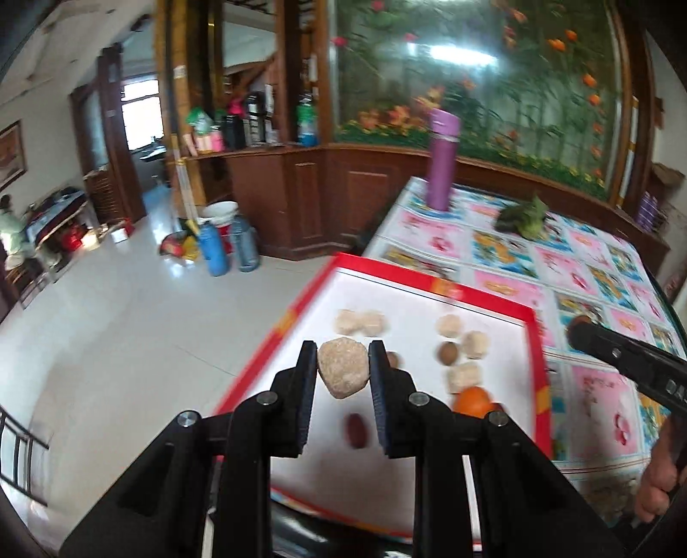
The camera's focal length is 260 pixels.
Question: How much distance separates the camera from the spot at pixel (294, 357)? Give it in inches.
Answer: Around 9.3 inches.

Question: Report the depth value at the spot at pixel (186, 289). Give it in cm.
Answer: It's 150.4 centimetres away.

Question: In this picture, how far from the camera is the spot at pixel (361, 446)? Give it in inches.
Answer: That's 6.5 inches.

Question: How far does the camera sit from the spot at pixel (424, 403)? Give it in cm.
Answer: I'd estimate 7.0 centimetres.

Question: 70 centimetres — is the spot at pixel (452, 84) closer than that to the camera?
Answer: no

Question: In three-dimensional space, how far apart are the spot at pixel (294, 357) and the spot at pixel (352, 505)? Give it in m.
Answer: I'd say 0.142 metres.

